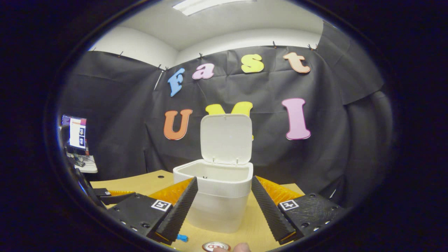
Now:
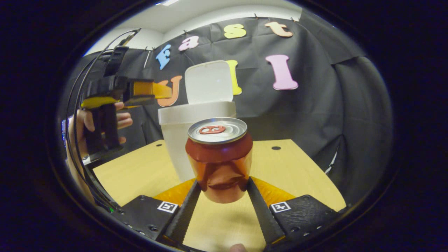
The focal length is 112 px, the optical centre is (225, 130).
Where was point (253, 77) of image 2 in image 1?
[267, 124]
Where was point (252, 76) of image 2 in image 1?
[266, 122]
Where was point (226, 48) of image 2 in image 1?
[242, 85]
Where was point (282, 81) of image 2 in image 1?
[296, 130]
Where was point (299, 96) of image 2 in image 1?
[309, 144]
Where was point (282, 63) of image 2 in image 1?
[298, 108]
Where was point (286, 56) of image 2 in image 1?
[302, 100]
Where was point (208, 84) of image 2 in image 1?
[225, 141]
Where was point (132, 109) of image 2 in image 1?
[136, 132]
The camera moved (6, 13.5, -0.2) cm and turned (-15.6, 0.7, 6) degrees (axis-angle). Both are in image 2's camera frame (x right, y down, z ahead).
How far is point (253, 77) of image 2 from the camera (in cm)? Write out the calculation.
Same point in image 1: (267, 124)
Lens distortion: too large to triangulate
Depth by eye ~ 62.7 cm
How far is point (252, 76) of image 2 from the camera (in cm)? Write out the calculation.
Same point in image 1: (266, 122)
Lens distortion: too large to triangulate
Depth by eye ~ 62.8 cm
